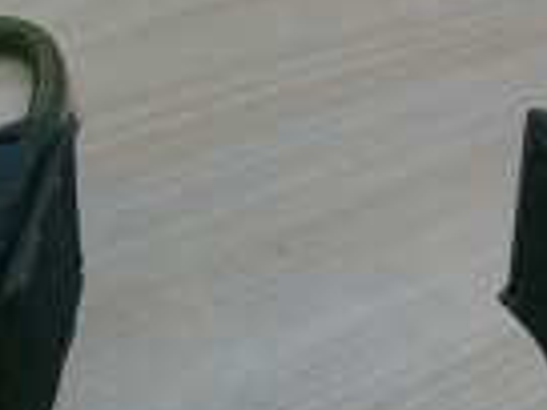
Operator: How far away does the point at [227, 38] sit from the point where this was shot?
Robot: 202 mm
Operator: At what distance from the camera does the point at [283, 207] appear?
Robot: 175 mm
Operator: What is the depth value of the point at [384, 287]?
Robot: 168 mm
